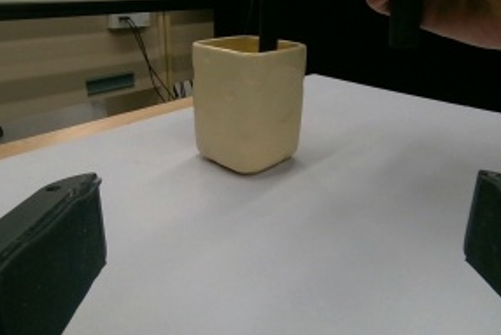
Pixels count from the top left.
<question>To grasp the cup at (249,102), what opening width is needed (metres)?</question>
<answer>0.099</answer>
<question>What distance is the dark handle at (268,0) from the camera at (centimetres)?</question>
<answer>31.7</answer>
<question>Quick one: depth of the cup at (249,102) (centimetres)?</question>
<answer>31.0</answer>
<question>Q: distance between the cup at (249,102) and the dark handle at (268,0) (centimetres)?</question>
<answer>8.8</answer>
